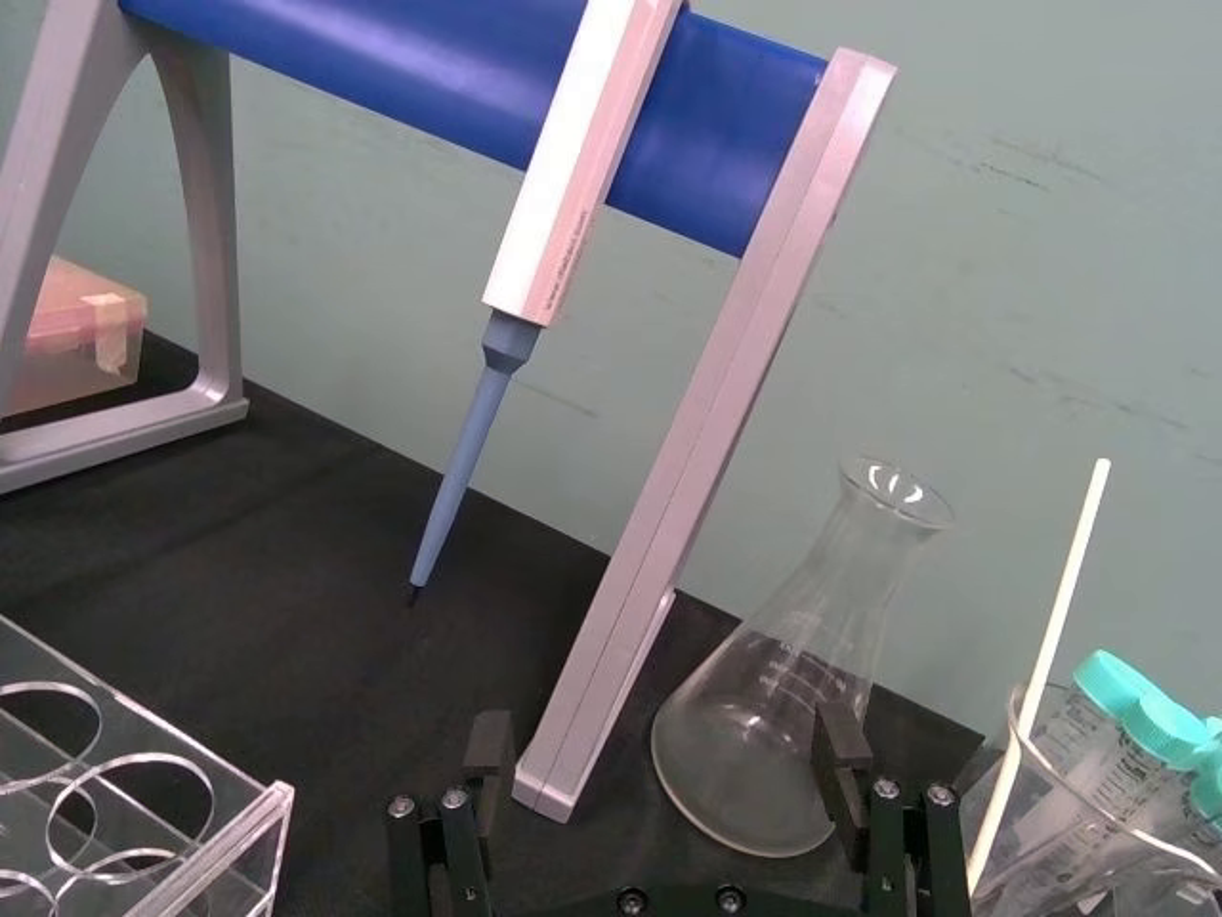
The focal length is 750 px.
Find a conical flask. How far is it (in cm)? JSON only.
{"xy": [736, 726], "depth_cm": 27.5}
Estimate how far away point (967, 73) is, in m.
0.519
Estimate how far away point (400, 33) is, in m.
0.262
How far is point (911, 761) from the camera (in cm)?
36.6
